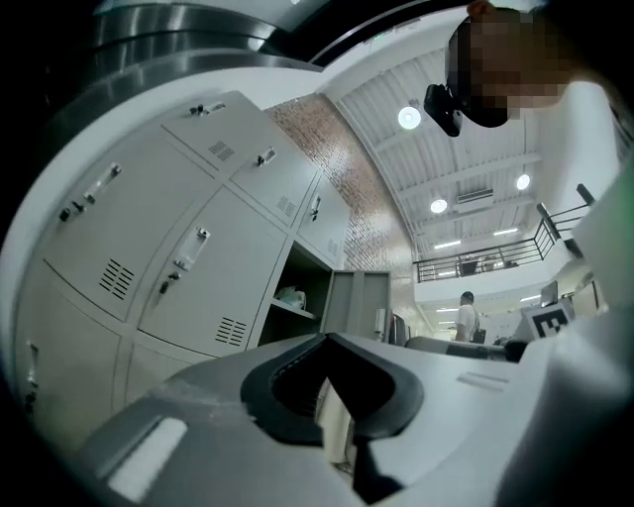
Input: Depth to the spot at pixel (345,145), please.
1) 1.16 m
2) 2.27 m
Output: 2)
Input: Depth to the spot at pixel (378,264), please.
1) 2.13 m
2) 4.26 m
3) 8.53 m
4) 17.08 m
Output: 1)
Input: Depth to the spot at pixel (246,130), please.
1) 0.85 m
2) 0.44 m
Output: 2)
